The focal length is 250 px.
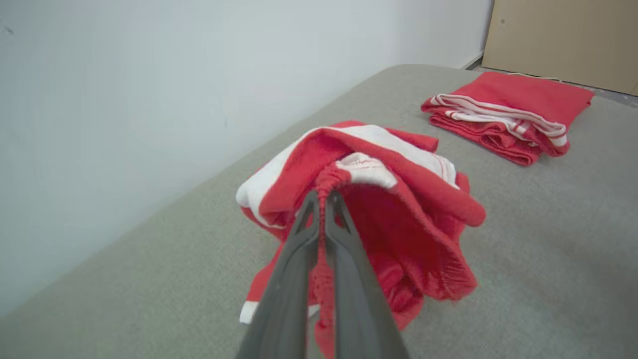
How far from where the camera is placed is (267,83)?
51.1 cm

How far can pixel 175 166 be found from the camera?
450mm

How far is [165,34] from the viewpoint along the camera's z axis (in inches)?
14.51

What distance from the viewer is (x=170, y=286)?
0.731ft

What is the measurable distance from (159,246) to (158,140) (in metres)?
0.225

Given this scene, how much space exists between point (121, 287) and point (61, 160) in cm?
24.7

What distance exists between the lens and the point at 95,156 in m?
0.366

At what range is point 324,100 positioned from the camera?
2.063 feet

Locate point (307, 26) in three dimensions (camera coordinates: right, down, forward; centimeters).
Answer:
(-2.0, -31.5, 52.2)

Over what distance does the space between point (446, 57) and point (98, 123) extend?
1132mm

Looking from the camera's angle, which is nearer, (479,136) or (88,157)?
(479,136)

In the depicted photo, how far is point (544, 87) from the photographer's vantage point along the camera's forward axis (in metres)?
0.311

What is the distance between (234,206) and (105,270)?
0.512 ft

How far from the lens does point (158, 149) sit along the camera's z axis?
0.422m

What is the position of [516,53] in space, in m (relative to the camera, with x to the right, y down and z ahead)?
(0.951, -0.561, 1.112)

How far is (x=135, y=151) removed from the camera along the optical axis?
400 millimetres

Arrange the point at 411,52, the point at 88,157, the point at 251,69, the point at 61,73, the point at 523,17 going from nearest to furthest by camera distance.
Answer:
the point at 61,73, the point at 88,157, the point at 251,69, the point at 411,52, the point at 523,17

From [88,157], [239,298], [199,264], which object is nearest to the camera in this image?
[239,298]

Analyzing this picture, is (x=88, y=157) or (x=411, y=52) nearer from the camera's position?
(x=88, y=157)

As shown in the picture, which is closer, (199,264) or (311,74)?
(199,264)

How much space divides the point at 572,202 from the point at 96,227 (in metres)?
0.650

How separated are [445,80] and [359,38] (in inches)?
11.00

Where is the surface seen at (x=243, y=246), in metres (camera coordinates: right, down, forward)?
(-0.073, 0.075, 0.241)
